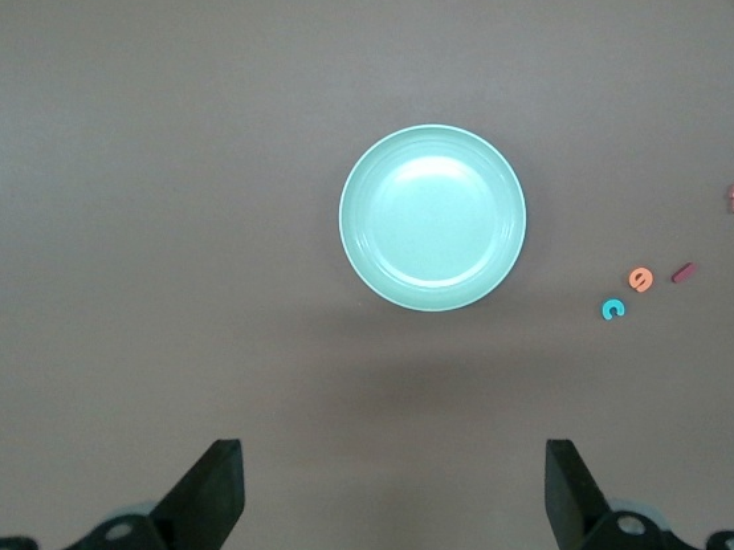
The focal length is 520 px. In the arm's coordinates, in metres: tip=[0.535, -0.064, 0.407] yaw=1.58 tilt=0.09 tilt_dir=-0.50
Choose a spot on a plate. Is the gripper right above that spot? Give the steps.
Plate: at (431, 210)
Spot straight below the gripper: (434, 253)
Error right in the picture ≈ -0.003 m
Error up in the picture ≈ 0.047 m
Picture right, in the arm's axes = (cos(yaw), sin(yaw)) = (cos(1.58), sin(1.58)) = (-0.009, 1.000)
Picture up, in the arm's axes = (-sin(yaw), cos(yaw)) = (-1.000, -0.009)
Move = error right · picture right + error up · picture up = -0.003 · (-0.009, 1.000) + 0.047 · (-1.000, -0.009) = (-0.047, -0.003) m
Goal = tip + move = (0.535, -0.064) + (-0.047, -0.003) = (0.488, -0.067) m
Distance to move = √((-0.047)² + (-0.003)²) = 0.047 m
Lined up (within 0.02 m)? 0.047 ≥ 0.02, so no
